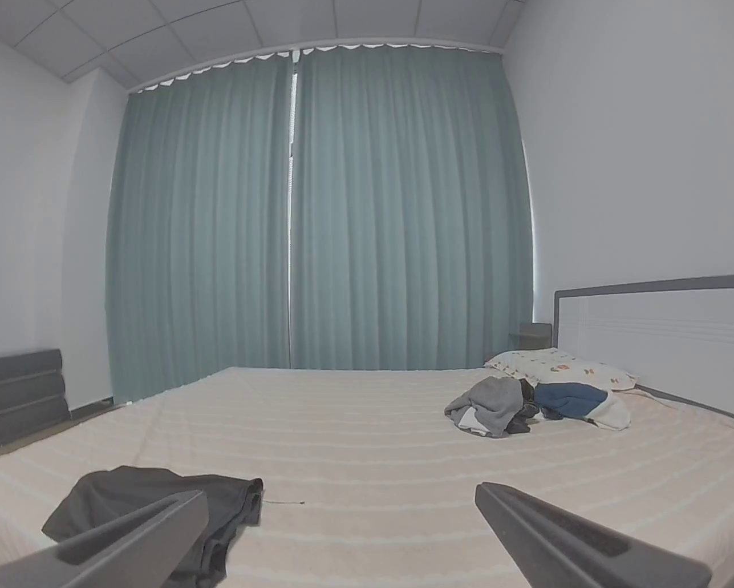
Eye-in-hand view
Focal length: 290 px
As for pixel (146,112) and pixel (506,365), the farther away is pixel (146,112).
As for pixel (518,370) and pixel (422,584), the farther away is pixel (518,370).
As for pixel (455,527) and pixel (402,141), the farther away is pixel (402,141).
